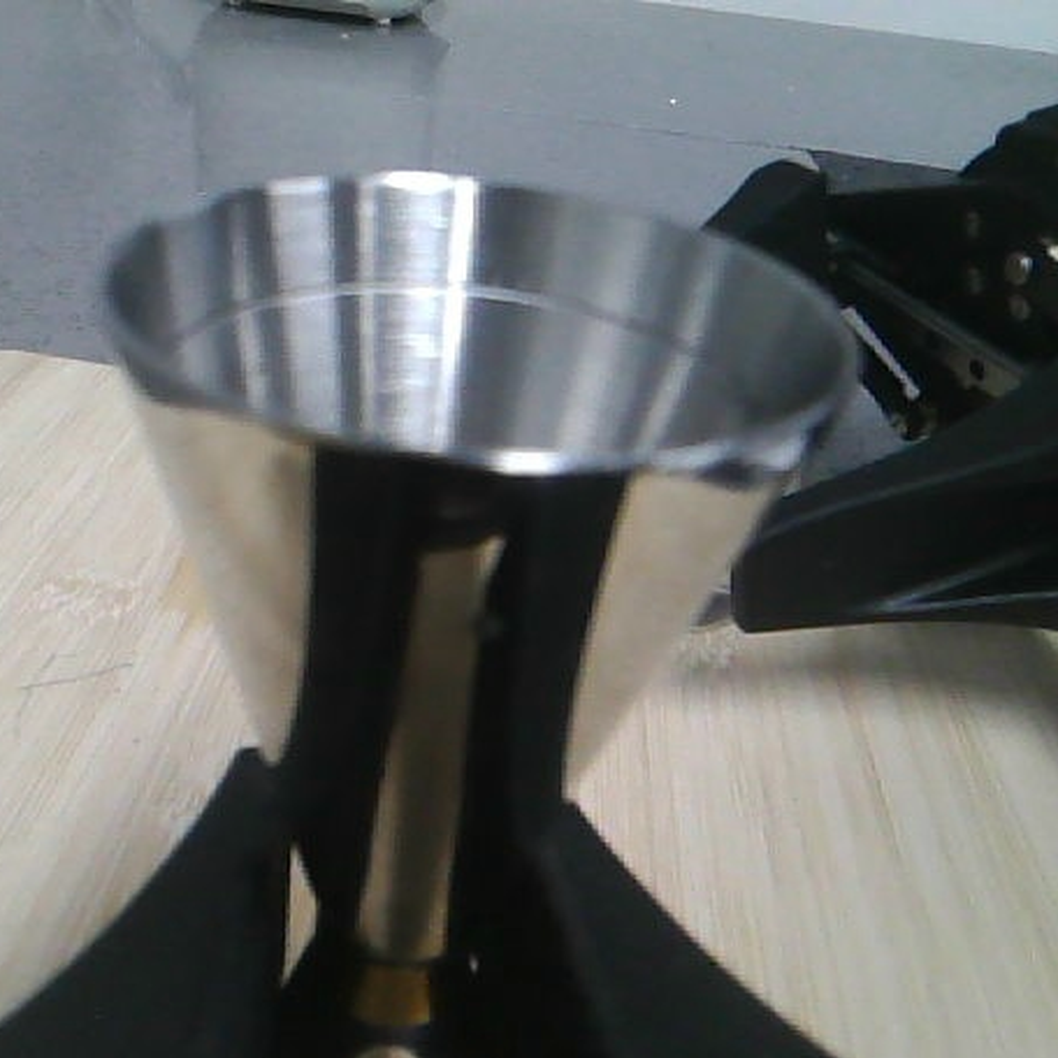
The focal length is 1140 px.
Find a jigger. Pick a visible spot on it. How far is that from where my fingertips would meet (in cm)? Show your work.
Where the fingertips would meet: at (389, 835), depth ≈ 11.6 cm
Jigger: at (476, 428), depth ≈ 8.9 cm
Ahead = object depth − fingertip depth = 8.9 − 11.6 = -2.7 cm
Right of the fingertips ≈ 0.7 cm
Down from the fingertips ≈ -3.9 cm
Total distance = √(ahead² + right² + down²) = √((-2.7)² + 0.7² + (-3.9)²) = 4.8 cm
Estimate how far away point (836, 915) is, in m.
0.18
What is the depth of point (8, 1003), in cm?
15.2
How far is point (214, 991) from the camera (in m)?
0.07
